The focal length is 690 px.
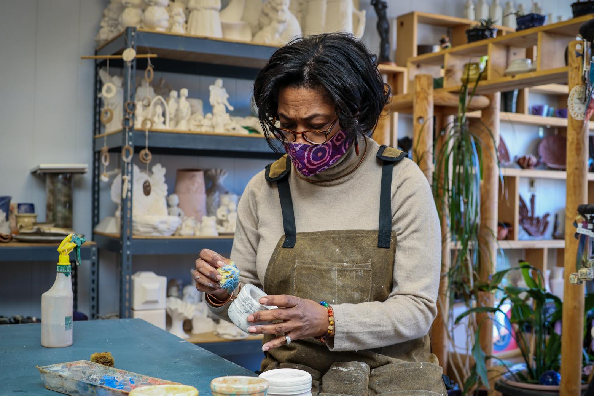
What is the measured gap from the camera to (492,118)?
3847 mm

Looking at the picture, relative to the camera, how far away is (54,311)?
166cm

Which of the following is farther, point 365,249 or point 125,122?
point 125,122

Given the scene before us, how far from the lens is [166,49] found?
3592 millimetres

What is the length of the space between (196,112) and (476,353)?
1.93 meters

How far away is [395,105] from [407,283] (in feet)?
8.35

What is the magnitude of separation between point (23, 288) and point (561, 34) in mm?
3042

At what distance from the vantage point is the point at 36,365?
1.48 metres

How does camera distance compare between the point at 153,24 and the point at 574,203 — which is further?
the point at 153,24

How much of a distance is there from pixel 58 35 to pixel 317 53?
2.72 meters

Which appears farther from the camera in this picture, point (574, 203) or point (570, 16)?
point (570, 16)

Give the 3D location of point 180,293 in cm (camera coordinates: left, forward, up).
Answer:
(65, 384, -53)

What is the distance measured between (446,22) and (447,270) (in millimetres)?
2172

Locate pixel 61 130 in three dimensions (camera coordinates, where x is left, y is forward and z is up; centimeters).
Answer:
(132, 390, 37)

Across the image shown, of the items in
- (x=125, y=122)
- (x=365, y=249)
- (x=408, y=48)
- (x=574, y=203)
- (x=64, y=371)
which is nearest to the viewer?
(x=64, y=371)

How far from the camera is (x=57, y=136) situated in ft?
12.8

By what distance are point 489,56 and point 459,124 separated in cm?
42

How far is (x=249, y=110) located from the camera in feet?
14.1

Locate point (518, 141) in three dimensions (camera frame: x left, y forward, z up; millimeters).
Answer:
(-1778, 5464, 454)

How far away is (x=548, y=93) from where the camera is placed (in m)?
5.59

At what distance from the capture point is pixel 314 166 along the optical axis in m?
1.64

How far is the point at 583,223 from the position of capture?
7.32 ft

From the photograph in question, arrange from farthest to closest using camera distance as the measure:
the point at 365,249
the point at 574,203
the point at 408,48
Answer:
the point at 408,48
the point at 574,203
the point at 365,249
